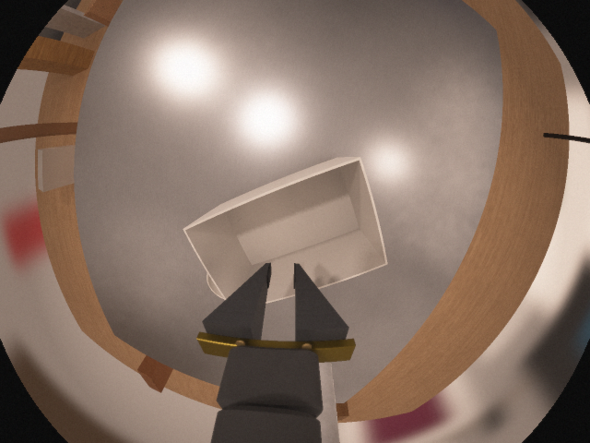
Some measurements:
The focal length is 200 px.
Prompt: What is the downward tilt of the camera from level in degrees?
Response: Approximately 72°.

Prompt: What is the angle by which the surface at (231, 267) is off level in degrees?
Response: Approximately 90°.

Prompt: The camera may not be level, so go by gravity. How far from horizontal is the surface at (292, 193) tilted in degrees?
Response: Approximately 0°.

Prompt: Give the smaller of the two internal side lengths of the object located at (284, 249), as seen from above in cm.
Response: Approximately 12 centimeters.

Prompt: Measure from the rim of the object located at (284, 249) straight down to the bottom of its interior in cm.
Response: Approximately 12 centimeters.

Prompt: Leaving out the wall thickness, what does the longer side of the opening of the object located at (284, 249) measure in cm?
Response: Approximately 20 centimeters.

